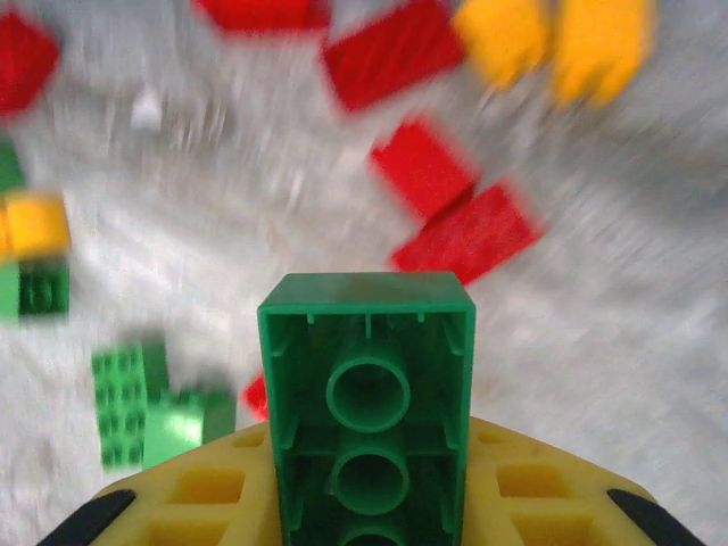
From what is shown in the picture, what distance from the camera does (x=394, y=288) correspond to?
76mm

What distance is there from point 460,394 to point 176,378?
0.713 ft

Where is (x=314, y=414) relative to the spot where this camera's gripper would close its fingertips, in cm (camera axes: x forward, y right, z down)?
(-1.2, -1.0, -0.9)

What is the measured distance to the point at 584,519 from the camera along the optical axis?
0.189 feet

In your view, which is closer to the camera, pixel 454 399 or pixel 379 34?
pixel 454 399

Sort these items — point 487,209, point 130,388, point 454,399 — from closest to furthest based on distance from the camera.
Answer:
point 454,399
point 487,209
point 130,388

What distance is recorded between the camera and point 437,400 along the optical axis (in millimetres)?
81

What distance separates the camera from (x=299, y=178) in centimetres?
23.5

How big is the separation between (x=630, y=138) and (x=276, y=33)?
185 mm

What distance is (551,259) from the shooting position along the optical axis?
0.207 metres

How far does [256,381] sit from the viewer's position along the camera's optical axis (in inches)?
8.49

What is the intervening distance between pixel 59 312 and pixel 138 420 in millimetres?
90

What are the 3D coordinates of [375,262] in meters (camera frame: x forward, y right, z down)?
(0.225, 0.005, -0.006)

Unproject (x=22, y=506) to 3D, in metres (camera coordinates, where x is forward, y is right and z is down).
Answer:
(0.264, -0.206, 0.140)

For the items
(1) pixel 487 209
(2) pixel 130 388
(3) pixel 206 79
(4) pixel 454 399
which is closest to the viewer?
(4) pixel 454 399

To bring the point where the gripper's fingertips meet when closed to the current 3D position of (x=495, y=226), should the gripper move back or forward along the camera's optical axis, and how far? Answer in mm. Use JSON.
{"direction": "forward", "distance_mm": 100}

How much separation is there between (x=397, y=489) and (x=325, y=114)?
0.201m

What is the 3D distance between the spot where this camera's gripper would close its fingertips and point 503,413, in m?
0.136

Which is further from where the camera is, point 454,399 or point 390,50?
point 390,50

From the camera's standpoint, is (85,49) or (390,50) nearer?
(390,50)

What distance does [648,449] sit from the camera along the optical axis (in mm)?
195

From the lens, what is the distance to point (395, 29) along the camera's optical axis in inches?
8.13

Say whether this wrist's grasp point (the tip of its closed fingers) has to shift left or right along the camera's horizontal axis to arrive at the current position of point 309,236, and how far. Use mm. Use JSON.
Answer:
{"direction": "left", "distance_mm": 30}

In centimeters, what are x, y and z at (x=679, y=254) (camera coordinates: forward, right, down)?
(19.6, 14.0, -0.9)

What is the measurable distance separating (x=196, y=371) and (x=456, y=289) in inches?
8.20

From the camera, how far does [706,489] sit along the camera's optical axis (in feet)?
0.624

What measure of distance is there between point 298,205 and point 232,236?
0.134 ft
